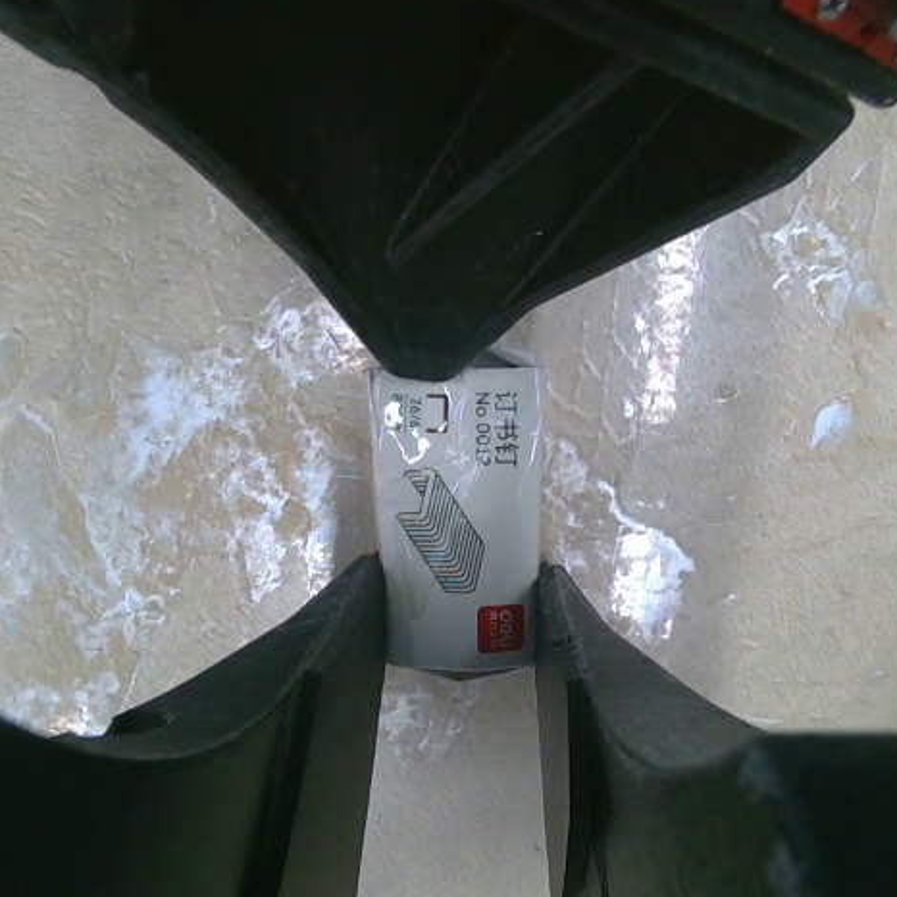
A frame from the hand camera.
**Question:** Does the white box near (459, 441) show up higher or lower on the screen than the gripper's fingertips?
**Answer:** higher

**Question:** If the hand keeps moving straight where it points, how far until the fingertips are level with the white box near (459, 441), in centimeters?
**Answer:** roughly 0.8 cm

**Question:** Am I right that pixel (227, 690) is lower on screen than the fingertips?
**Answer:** yes

